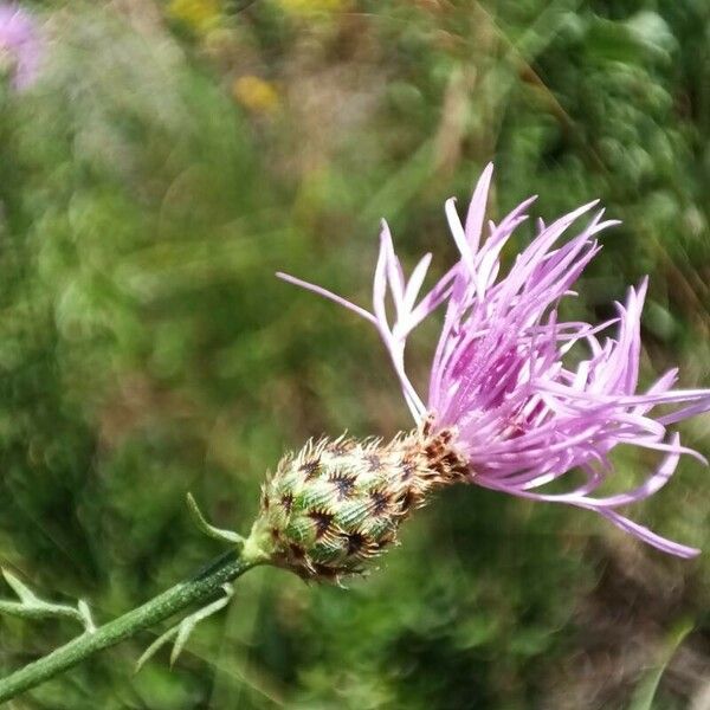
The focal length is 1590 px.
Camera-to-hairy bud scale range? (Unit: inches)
3.6 in
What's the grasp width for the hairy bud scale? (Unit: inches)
0.3 in
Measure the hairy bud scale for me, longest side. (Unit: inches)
0.5 in
